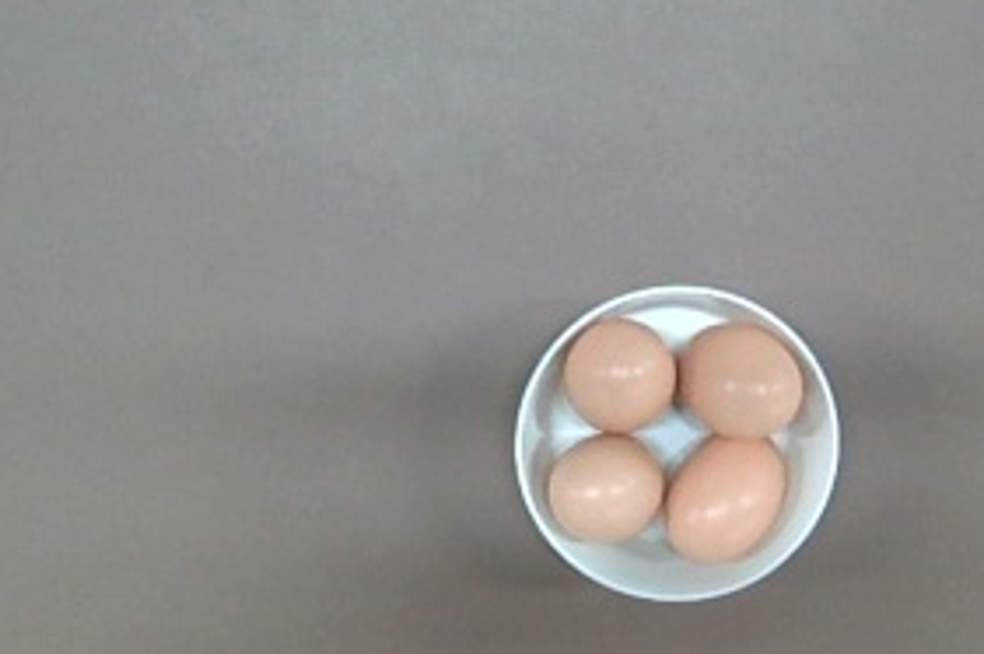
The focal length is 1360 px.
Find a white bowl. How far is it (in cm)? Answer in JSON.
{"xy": [642, 571], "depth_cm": 51.8}
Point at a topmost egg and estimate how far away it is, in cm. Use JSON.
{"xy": [621, 379], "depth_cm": 49.1}
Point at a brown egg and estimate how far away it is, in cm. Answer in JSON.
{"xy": [730, 487], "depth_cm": 50.1}
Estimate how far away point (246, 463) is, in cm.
54.8
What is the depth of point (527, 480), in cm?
50.7
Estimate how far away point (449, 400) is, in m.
0.545
